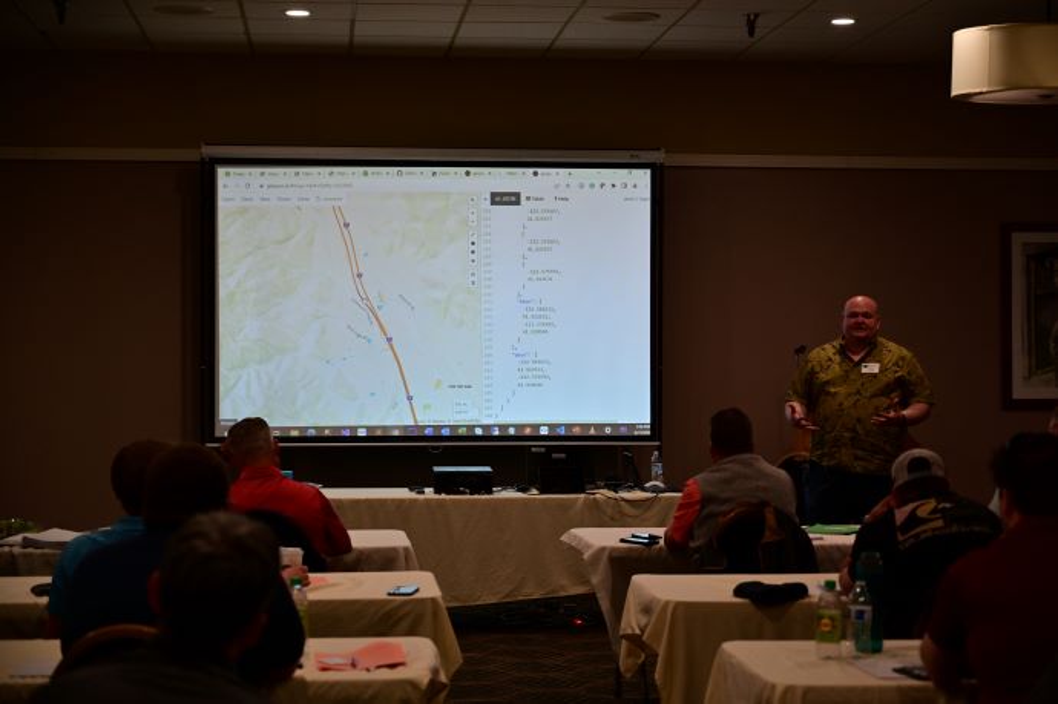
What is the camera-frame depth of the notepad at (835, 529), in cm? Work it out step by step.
Opposite edges: (802, 527), (861, 526)
True size across the view ≈ 26.2 cm
Apparent size = √((861 - 802)² + (527 - 526)²) = 59 px
Focal length ≈ 1530 px
Depth = focal length × true size / apparent size = 1530 × 26.2 / 59 = 679.4 cm
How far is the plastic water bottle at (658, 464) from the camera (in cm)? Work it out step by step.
Opposite edges: (656, 450), (658, 483)
True size across the view ≈ 19.7 cm
Apparent size = √((658 - 656)² + (483 - 450)²) = 33 px
Depth = focal length × true size / apparent size = 1530 × 19.7 / 33 = 913.4 cm
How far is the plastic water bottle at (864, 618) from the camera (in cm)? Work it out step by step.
Opposite edges: (859, 580), (867, 654)
True size across the view ≈ 19.8 cm
Apparent size = √((867 - 859)² + (654 - 580)²) = 74 px
Depth = focal length × true size / apparent size = 1530 × 19.8 / 74 = 409.4 cm
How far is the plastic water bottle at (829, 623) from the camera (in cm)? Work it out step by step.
Opposite edges: (832, 579), (828, 658)
True size across the view ≈ 21.1 cm
Apparent size = √((832 - 828)² + (658 - 579)²) = 79 px
Depth = focal length × true size / apparent size = 1530 × 21.1 / 79 = 408.6 cm
